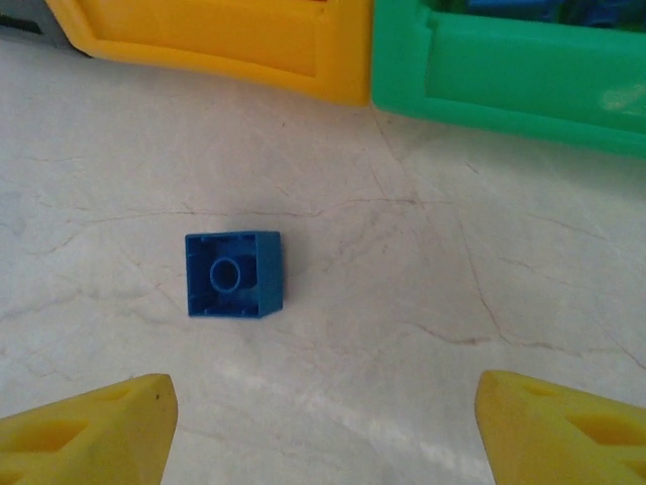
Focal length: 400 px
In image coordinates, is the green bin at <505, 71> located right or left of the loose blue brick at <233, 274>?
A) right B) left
A
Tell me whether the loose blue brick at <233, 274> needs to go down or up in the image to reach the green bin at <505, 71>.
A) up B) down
A
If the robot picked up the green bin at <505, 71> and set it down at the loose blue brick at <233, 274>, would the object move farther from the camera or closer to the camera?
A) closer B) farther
B
